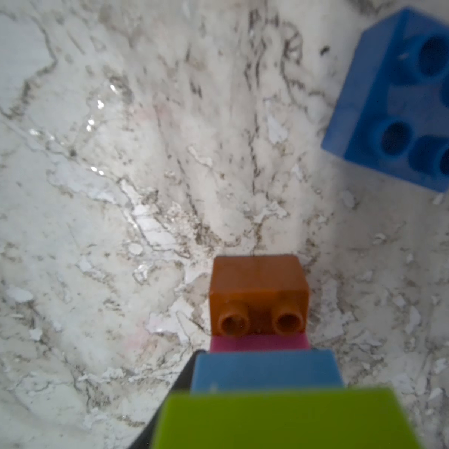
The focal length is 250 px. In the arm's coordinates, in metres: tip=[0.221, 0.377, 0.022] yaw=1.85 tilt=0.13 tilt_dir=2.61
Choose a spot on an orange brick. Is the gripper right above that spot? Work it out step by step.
Orange brick: pixel (259, 286)
Spot straight below the gripper: (248, 336)
Gap right in the picture ≈ 0.002 m
Gap up in the picture ≈ 0.036 m
Picture right, in the arm's axes = (cos(yaw), sin(yaw)) = (cos(1.85), sin(1.85)) = (-0.276, 0.961)
Picture up, in the arm's axes = (-sin(yaw), cos(yaw)) = (-0.961, -0.276)
Move = gap right * picture right + gap up * picture up = 0.002 * (-0.276, 0.961) + 0.036 * (-0.961, -0.276) = (-0.035, -0.008) m
Target = tip + move = (0.221, 0.377) + (-0.035, -0.008) = (0.186, 0.369) m
Length of the move = sqrt((-0.035)^2 + (-0.008)^2) = 0.036 m
Lined up (within 0.02 m)? 0.036 >= 0.02, so no
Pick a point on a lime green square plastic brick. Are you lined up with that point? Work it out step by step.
Lime green square plastic brick: pixel (341, 418)
Spot straight below the gripper: (248, 336)
Gap right in the picture ≈ 0.012 m
Gap up in the picture ≈ 0.035 m (as if seen from straight overhead; perspective puts the point's pixel below the landing spot)
Picture right, in the arm's axes = (cos(yaw), sin(yaw)) = (cos(1.85), sin(1.85)) = (-0.276, 0.961)
Picture up, in the arm's axes = (-sin(yaw), cos(yaw)) = (-0.961, -0.276)
Move = gap right * picture right + gap up * picture up = 0.012 * (-0.276, 0.961) + 0.035 * (-0.961, -0.276) = (-0.037, 0.002) m
Target = tip + move = (0.221, 0.377) + (-0.037, 0.002) = (0.184, 0.379) m
Length of the move = sqrt((-0.037)^2 + 0.002^2) = 0.037 m
Lined up (within 0.02 m)? 0.037 >= 0.02, so no
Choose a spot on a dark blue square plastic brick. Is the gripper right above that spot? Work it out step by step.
Dark blue square plastic brick: pixel (428, 80)
Spot straight below the gripper: (248, 336)
Gap right in the picture ≈ 0.037 m
Gap up in the picture ≈ 0.089 m
Picture right, in the arm's axes = (cos(yaw), sin(yaw)) = (cos(1.85), sin(1.85)) = (-0.276, 0.961)
Picture up, in the arm's axes = (-sin(yaw), cos(yaw)) = (-0.961, -0.276)
Move = gap right * picture right + gap up * picture up = 0.037 * (-0.276, 0.961) + 0.089 * (-0.961, -0.276) = (-0.096, 0.011) m
Target = tip + move = (0.221, 0.377) + (-0.096, 0.011) = (0.125, 0.388) m
Length of the move = sqrt((-0.096)^2 + 0.011^2) = 0.097 m
Lined up (within 0.02 m)? 0.097 >= 0.02, so no
